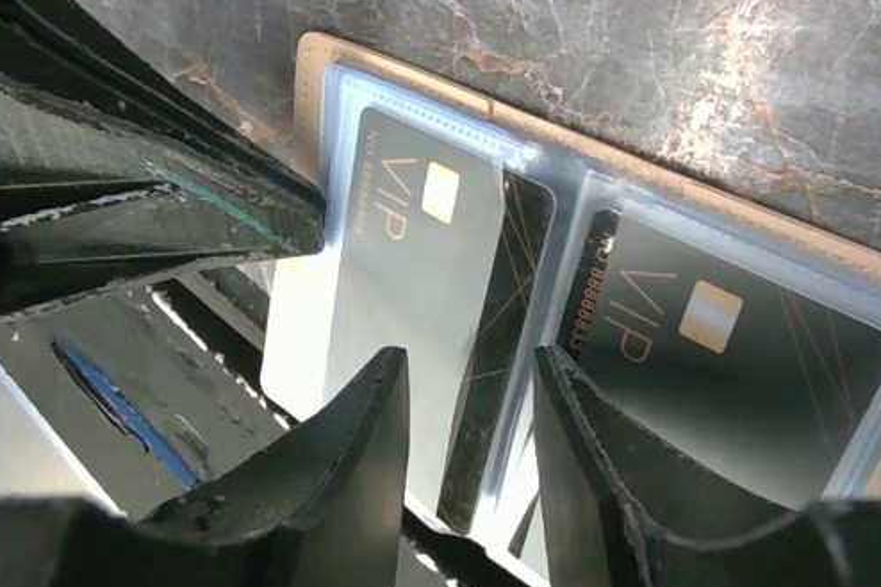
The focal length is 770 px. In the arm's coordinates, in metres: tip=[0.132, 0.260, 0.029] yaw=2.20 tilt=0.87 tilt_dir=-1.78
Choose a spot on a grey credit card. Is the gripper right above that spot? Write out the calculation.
Grey credit card: pixel (730, 361)
Going straight down, the gripper lands at: (506, 345)
Offset right in the image ≈ 0.046 m
Offset up in the image ≈ 0.007 m (measured in the arm's xy plane; from this camera angle, the point appears below the landing spot)
Image right, in the arm's axes = (cos(yaw), sin(yaw)) = (cos(2.20), sin(2.20)) = (-0.589, 0.808)
Image up, in the arm's axes = (-sin(yaw), cos(yaw)) = (-0.808, -0.589)
Move = offset right × image right + offset up × image up = 0.046 × (-0.589, 0.808) + 0.007 × (-0.808, -0.589) = (-0.033, 0.033) m
Target = tip + move = (0.132, 0.260) + (-0.033, 0.033) = (0.099, 0.293) m
Distance to move = √((-0.033)² + 0.033²) = 0.047 m
Lined up (within 0.02 m)? 0.047 ≥ 0.02, so no
